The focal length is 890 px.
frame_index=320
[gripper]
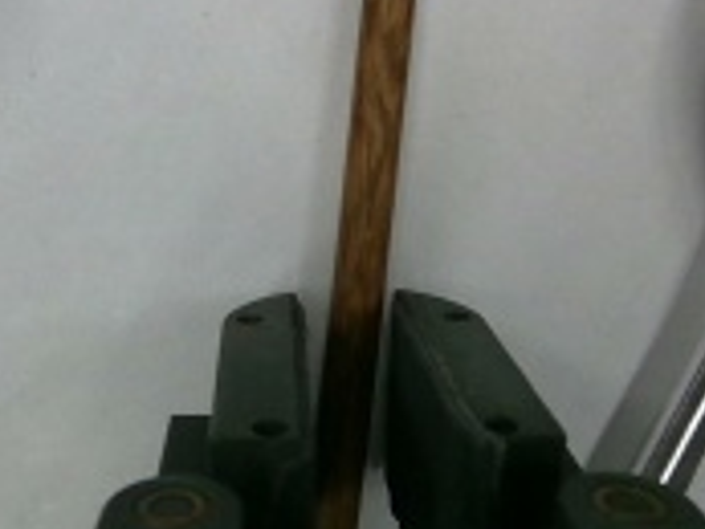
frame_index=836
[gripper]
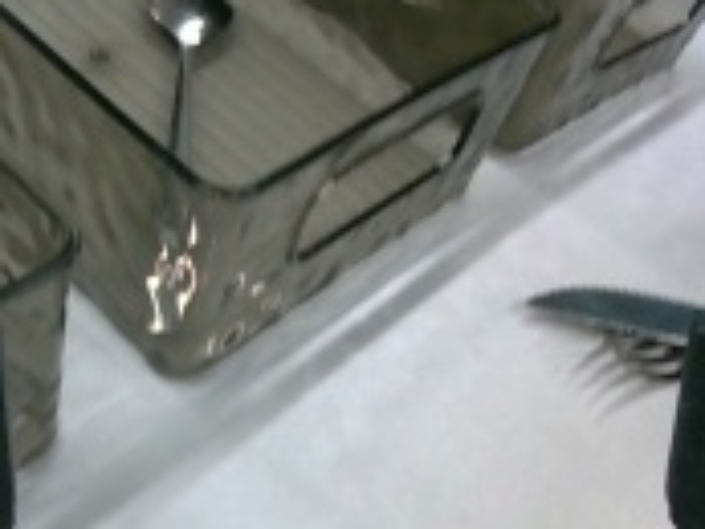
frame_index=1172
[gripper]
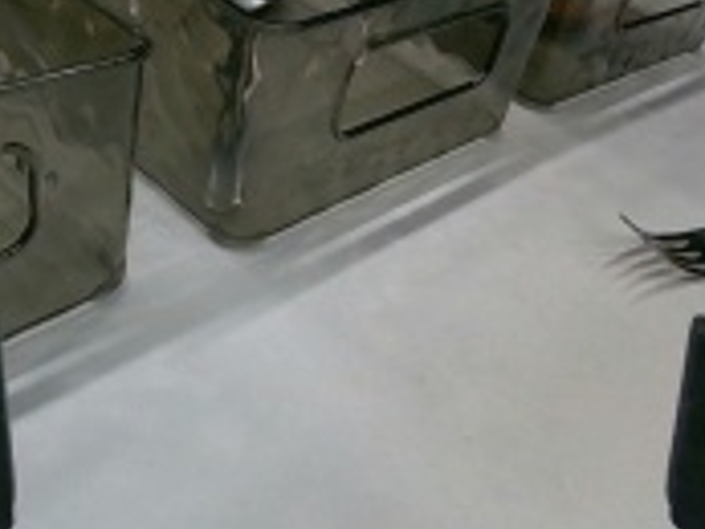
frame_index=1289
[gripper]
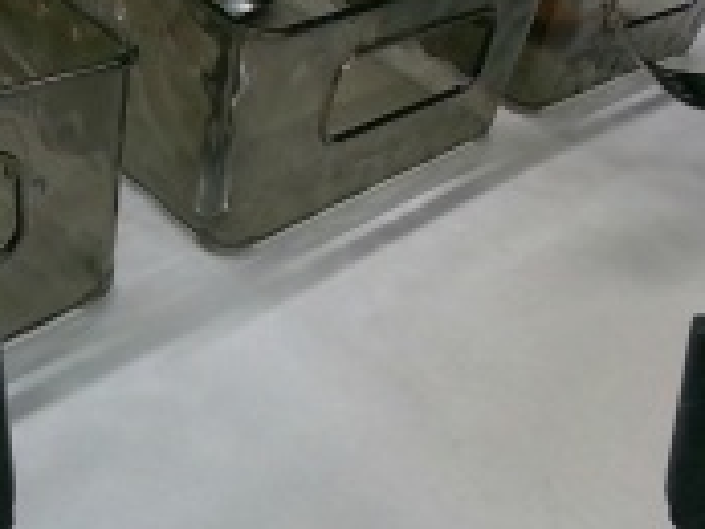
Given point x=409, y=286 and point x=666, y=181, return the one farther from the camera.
Point x=666, y=181.
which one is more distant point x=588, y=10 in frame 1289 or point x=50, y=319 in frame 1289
Point x=588, y=10 in frame 1289.
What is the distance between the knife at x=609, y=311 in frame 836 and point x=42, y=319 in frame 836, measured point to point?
197 mm.
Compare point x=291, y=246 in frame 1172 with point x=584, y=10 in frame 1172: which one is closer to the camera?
Point x=291, y=246 in frame 1172.
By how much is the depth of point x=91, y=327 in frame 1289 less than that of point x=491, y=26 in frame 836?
64 mm.
